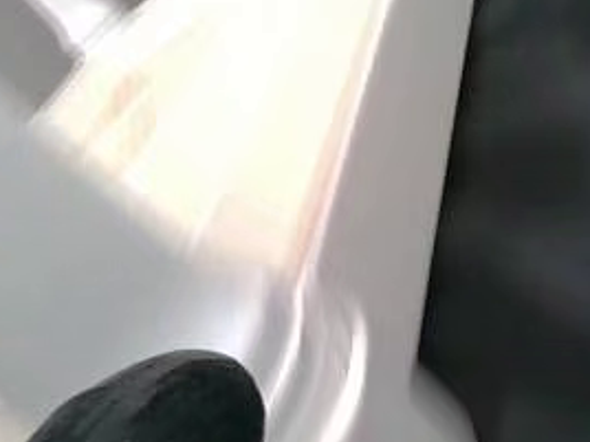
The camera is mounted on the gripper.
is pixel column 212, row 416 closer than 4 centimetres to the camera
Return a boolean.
False
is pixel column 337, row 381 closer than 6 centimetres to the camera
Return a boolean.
False
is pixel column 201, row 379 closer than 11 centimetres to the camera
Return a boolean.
True
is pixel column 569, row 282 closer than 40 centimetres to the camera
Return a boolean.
True
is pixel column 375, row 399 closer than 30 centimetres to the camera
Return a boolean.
True
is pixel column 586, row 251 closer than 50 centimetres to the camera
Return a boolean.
True
